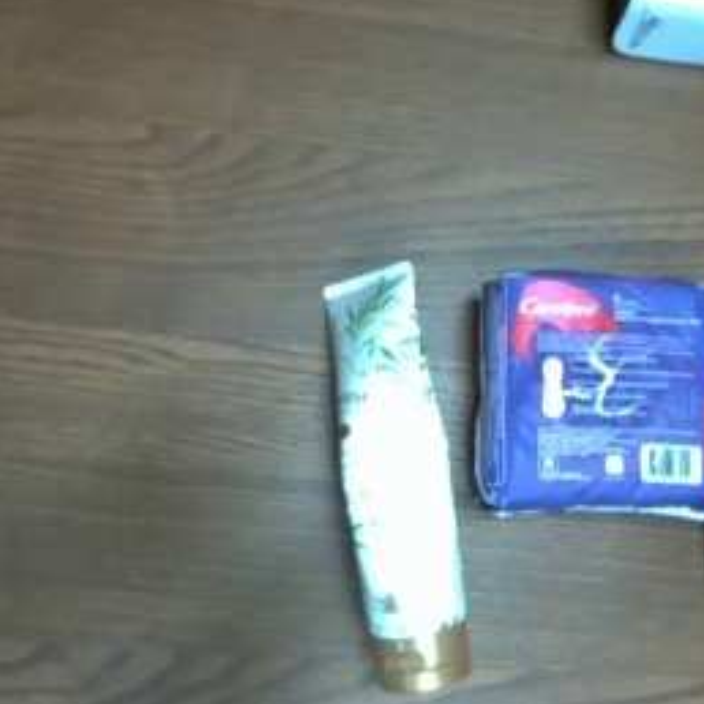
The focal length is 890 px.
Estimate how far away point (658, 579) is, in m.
0.499
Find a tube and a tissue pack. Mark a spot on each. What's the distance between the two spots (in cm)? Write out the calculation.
Tube: at (388, 416), depth ≈ 44.8 cm
Tissue pack: at (601, 413), depth ≈ 45.7 cm
Difference across the image ≈ 10.9 cm
Depth difference = 45.7 − 44.8 = 0.9 cm
Total distance = √(difference across the image² + depth difference²) = √(10.9² + 0.9²) = 10.9 cm
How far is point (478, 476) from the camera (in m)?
0.475
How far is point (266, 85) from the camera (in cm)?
53.5
